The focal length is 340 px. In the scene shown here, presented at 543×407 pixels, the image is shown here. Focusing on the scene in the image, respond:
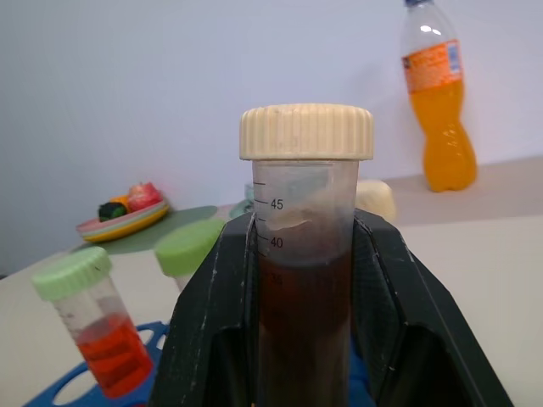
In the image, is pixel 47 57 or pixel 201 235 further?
pixel 47 57

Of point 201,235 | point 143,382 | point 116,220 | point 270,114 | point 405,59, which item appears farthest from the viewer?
point 116,220

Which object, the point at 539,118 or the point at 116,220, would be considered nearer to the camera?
the point at 539,118

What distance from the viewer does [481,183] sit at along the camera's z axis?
41.7 centimetres

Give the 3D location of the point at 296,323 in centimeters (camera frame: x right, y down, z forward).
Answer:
(0.8, 2.9, 8.1)

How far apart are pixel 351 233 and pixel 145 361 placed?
152mm

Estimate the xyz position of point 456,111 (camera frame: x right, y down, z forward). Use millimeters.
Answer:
(225, -110, 391)

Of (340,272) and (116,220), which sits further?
(116,220)

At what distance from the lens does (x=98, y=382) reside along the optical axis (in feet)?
0.580

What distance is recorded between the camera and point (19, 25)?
78.9 centimetres

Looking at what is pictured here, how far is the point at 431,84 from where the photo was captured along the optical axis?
38.1 centimetres

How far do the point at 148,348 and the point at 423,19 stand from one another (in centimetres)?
42.2

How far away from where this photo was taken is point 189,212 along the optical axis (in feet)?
2.476

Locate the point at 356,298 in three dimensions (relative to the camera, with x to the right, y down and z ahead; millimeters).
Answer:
(22, 23, 82)

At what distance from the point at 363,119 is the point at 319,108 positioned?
11 mm

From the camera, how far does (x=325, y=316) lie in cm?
8.1

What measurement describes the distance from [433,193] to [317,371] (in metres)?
0.407

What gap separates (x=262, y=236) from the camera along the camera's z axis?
0.271ft

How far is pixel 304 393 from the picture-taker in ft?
0.280

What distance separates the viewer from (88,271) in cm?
15.8

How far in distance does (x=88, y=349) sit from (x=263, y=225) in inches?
5.56

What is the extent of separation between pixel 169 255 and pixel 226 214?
0.517m

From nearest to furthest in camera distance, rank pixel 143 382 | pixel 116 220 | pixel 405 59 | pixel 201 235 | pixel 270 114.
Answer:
pixel 270 114, pixel 201 235, pixel 143 382, pixel 405 59, pixel 116 220
